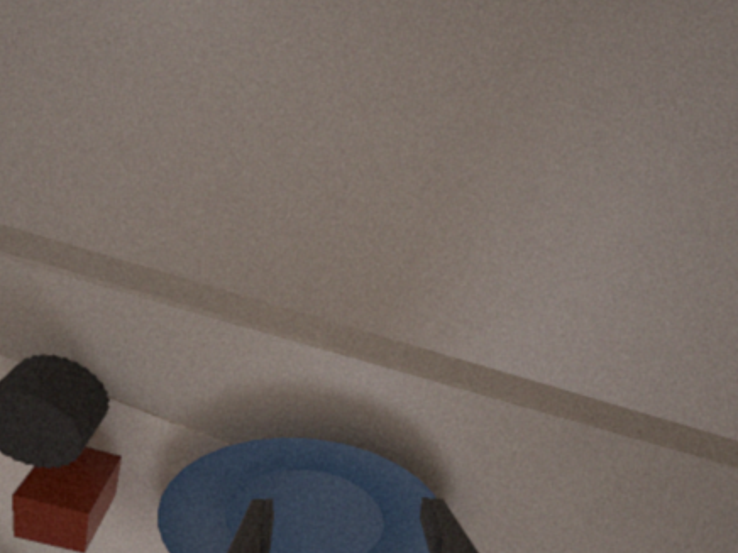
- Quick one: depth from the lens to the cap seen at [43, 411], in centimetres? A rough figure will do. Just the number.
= 19
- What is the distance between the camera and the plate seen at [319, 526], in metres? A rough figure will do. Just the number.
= 0.28
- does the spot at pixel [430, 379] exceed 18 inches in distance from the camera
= No.
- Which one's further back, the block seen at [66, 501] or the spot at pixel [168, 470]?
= spot at pixel [168, 470]
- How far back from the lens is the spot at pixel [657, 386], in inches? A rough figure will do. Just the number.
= 40
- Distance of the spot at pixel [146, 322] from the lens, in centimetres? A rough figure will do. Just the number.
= 21
